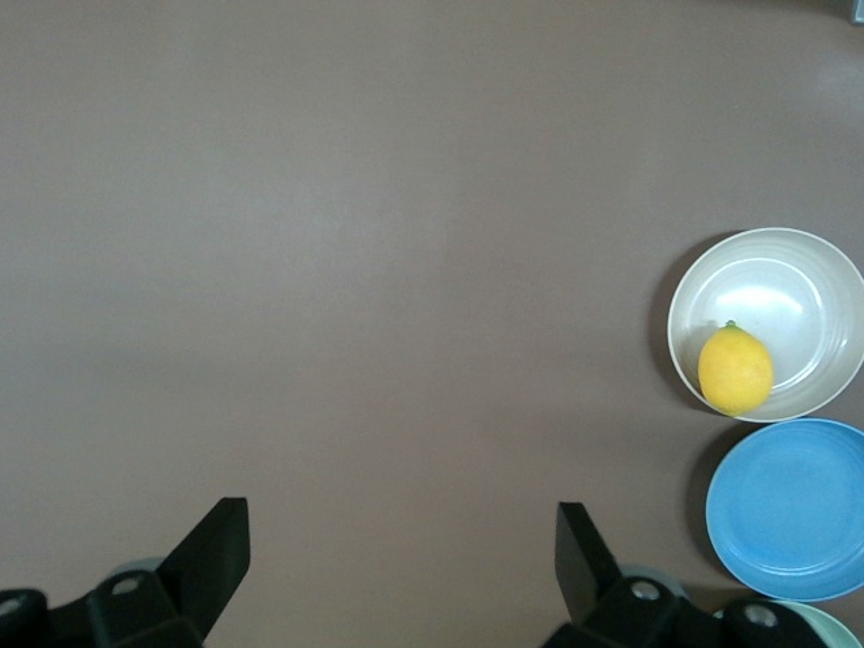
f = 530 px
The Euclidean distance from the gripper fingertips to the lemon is 44.7cm.
